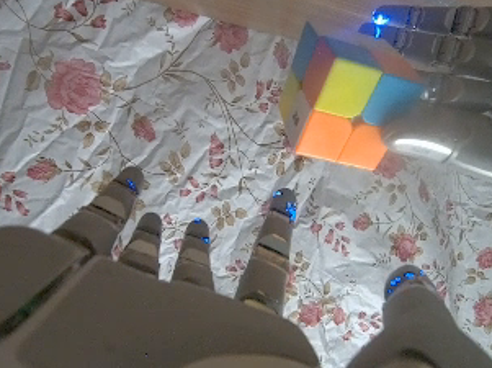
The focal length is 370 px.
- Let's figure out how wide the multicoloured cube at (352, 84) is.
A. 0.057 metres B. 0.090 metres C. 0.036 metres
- A
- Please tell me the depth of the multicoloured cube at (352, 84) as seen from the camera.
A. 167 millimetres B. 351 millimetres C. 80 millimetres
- A
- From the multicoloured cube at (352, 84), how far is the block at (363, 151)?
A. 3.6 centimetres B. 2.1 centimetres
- A
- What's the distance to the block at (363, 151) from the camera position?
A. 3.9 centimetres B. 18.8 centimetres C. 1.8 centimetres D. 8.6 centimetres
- B
